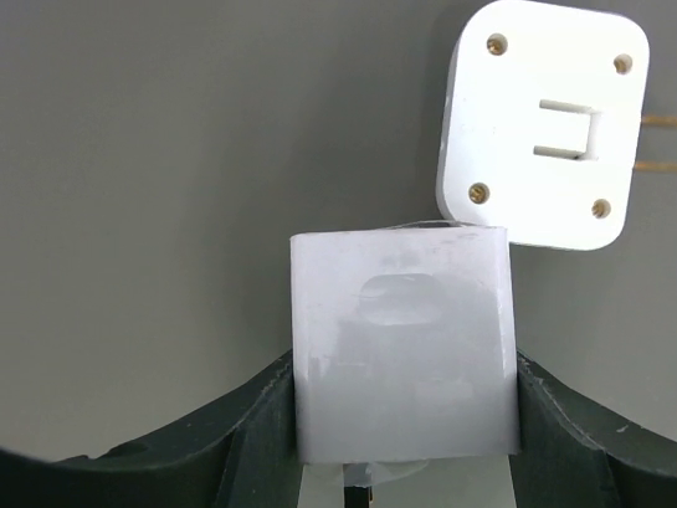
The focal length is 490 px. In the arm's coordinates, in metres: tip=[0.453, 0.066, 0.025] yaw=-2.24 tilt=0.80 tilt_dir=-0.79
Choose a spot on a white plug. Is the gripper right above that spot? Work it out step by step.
White plug: pixel (548, 78)
Spot straight below the gripper: (406, 358)
Offset right in the picture ≈ 0.036 m
Offset up in the picture ≈ 0.078 m
Picture right, in the arm's axes = (cos(yaw), sin(yaw)) = (cos(-2.24), sin(-2.24)) = (-0.620, -0.784)
Picture up, in the arm's axes = (-sin(yaw), cos(yaw)) = (0.784, -0.620)
Move = offset right × picture right + offset up × picture up = 0.036 × (-0.620, -0.784) + 0.078 × (0.784, -0.620) = (0.039, -0.077) m
New position = tip + move = (0.453, 0.066) + (0.039, -0.077) = (0.492, -0.011) m
Distance to move = √(0.039² + (-0.077)²) = 0.086 m
Lined up (within 0.02 m)? 0.086 ≥ 0.02, so no
